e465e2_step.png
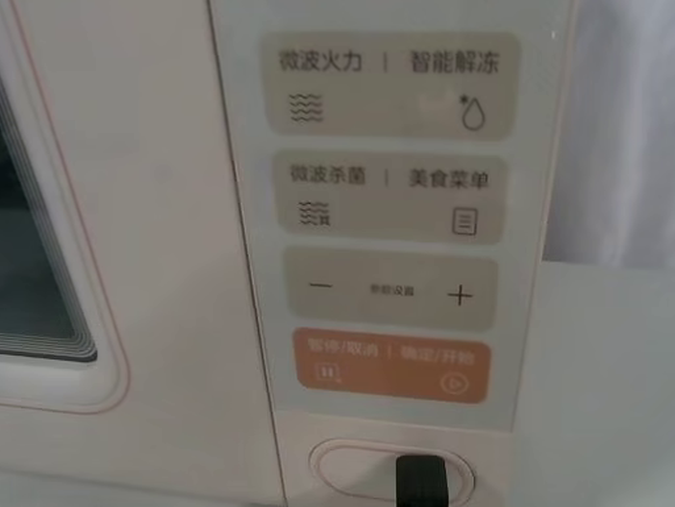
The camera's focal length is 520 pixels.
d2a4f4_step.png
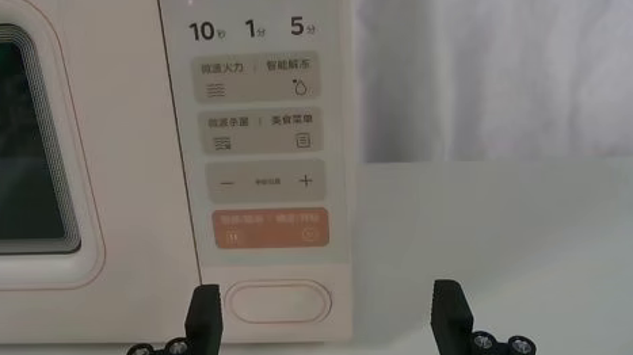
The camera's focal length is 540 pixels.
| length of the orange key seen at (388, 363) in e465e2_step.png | 5.8 centimetres |
